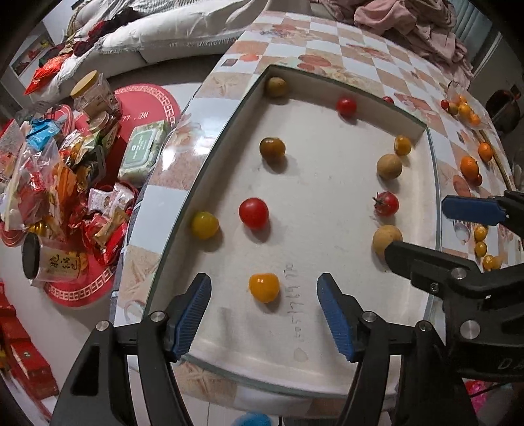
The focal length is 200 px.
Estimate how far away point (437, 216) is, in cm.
13.6
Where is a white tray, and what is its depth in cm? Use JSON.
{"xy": [279, 346], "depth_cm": 13.5}
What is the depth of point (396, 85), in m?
0.231
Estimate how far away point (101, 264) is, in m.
0.301
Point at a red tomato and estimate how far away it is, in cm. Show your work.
Pixel: (253, 212)
Opposite edges: (243, 202), (265, 224)
Size in pixels = √((265 - 243)² + (224 - 202)²) = 31 px
Physical size ≈ 2.3 cm
Depth = focal length × physical size / size in pixels = 200 × 2.3 / 31 = 14.8 cm
